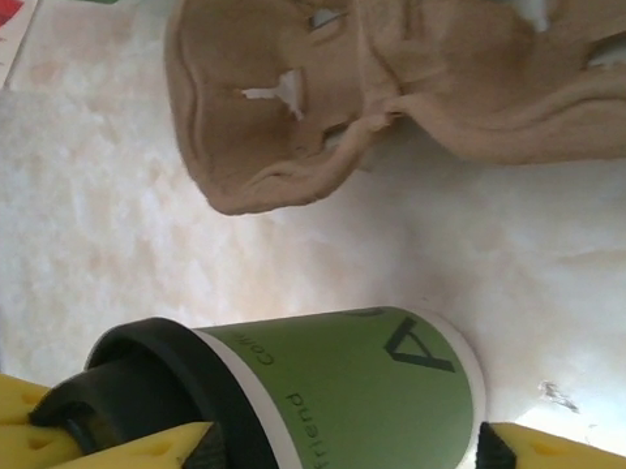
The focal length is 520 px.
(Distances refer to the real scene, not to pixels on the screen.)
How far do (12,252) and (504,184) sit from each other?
523 mm

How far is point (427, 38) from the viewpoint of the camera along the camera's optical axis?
0.467 ft

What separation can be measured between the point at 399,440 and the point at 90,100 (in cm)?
33.9

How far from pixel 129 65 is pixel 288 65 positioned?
15.1cm

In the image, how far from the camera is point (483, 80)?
0.476ft

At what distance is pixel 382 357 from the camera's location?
0.467ft

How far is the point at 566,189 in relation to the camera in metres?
0.152

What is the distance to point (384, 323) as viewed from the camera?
161 millimetres

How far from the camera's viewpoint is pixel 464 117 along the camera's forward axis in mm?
129

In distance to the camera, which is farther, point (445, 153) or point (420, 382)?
point (445, 153)

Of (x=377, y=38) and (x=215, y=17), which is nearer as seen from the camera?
(x=377, y=38)

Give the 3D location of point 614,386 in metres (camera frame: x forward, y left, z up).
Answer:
(0.146, -0.091, -0.046)

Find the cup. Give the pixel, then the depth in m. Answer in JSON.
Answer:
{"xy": [348, 379], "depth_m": 0.128}

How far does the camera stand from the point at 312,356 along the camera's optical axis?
128mm

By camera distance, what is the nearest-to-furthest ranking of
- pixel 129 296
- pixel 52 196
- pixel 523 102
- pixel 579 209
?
pixel 523 102 → pixel 579 209 → pixel 129 296 → pixel 52 196

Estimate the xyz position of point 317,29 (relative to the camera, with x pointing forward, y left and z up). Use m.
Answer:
(0.214, -0.002, 0.084)

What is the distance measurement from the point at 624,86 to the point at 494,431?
3.06 inches

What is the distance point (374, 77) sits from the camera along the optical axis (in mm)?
150
